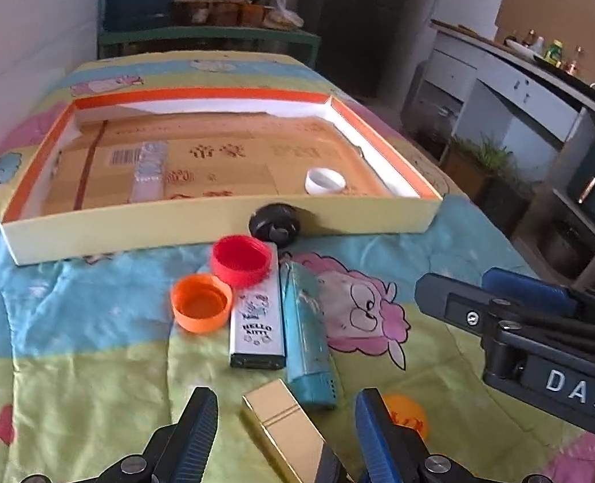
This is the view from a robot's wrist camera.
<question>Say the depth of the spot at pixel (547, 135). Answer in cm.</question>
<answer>I'd say 122.7 cm.</answer>
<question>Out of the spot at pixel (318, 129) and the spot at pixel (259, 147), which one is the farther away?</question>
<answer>It's the spot at pixel (318, 129).</answer>
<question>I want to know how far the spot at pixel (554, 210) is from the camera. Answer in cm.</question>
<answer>The camera is 110.7 cm from the spot at pixel (554, 210).</answer>
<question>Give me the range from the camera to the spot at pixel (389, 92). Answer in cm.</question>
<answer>That's 243.5 cm.</answer>
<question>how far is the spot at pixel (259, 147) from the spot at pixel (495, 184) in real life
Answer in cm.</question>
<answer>Just about 126.5 cm.</answer>
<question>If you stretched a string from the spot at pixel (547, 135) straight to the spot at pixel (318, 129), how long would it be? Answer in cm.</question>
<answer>Roughly 141.4 cm in a straight line.</answer>
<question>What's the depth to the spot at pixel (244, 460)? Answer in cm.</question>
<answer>Around 11.9 cm.</answer>
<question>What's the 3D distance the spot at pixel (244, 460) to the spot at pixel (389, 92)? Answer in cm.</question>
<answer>It comes to 270.9 cm.</answer>
